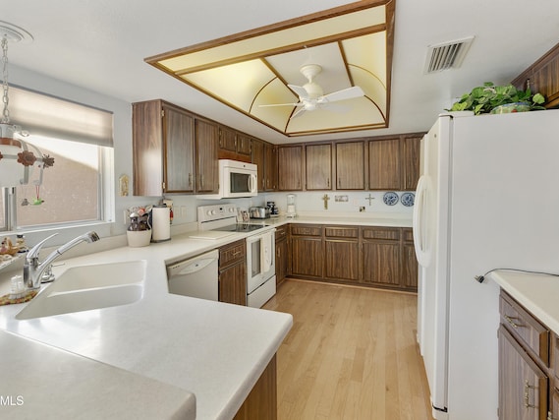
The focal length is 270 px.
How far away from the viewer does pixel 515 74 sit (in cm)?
188

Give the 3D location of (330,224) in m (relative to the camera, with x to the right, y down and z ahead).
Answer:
(0.70, 0.21, 3.88)

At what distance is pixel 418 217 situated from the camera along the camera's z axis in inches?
79.2

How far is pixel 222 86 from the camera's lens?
7.83 feet

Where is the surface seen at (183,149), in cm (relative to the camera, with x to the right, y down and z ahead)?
(-91, -57, 253)

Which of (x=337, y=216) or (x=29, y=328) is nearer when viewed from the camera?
(x=29, y=328)

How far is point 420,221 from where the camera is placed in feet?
6.61

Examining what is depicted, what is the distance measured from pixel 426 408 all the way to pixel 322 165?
3.17m

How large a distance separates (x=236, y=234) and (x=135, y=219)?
38.4 inches

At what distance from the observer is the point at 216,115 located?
277 centimetres

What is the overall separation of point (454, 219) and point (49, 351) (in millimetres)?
1790

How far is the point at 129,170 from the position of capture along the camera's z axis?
7.69 feet

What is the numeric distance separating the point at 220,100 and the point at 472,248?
2110 millimetres

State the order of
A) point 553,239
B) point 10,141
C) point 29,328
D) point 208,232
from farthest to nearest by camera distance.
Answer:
1. point 208,232
2. point 553,239
3. point 10,141
4. point 29,328

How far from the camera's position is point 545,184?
1.47 m

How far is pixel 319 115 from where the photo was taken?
3717 mm

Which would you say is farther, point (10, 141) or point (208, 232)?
point (208, 232)

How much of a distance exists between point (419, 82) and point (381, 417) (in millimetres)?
2227

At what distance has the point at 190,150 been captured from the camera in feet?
8.56

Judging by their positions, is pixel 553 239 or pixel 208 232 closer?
pixel 553 239

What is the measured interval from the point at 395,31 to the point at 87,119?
2.14 metres

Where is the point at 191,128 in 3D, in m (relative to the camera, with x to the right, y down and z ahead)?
(-0.87, -0.79, 2.62)

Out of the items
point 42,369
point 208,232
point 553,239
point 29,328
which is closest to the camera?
point 42,369
